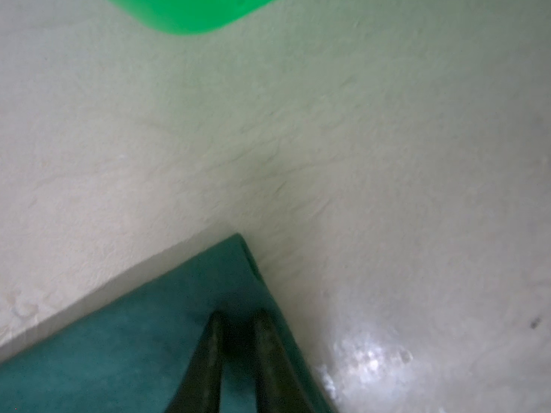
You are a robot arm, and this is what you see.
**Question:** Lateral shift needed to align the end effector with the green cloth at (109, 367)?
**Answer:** 0.052 m to the left.

